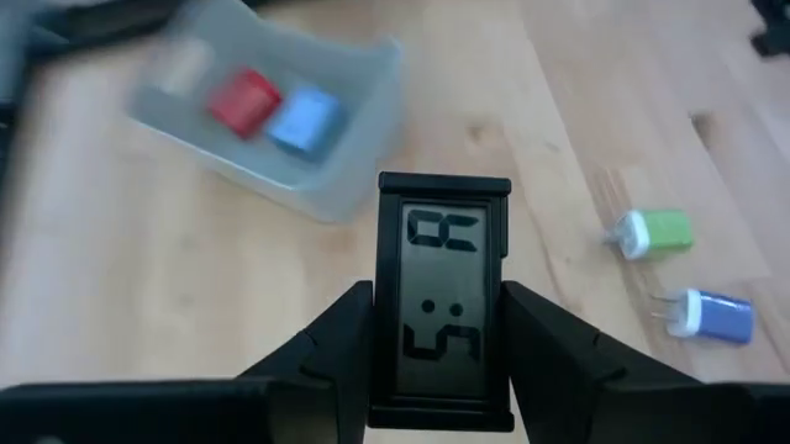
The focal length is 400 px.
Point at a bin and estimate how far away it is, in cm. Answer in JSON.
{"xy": [335, 174], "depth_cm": 26.7}
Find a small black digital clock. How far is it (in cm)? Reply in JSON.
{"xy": [443, 300], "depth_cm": 9.9}
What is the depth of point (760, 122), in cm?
28.9
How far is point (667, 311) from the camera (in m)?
0.258
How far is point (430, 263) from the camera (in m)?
0.101
